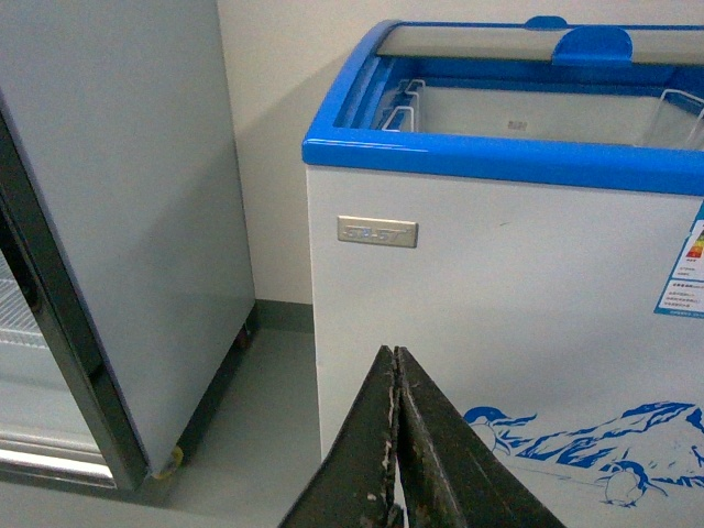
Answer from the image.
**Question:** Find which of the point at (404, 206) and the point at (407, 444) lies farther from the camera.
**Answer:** The point at (404, 206).

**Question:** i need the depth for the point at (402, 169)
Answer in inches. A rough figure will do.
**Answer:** Roughly 14 inches.

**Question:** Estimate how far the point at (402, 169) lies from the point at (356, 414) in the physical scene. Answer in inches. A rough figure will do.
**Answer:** Roughly 12 inches.

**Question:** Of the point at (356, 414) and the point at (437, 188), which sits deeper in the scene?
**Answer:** The point at (437, 188).

